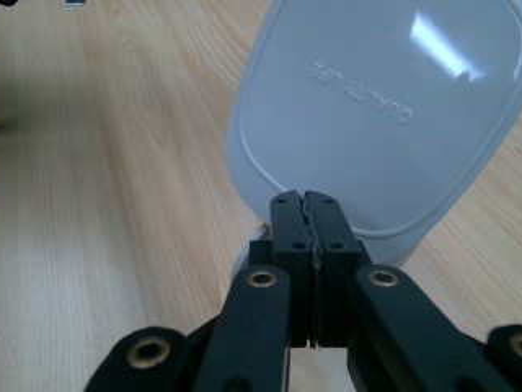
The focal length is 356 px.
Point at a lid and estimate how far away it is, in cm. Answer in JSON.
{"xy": [392, 106], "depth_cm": 12.8}
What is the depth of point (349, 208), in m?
0.13
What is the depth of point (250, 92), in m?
0.14
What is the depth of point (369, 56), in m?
0.13
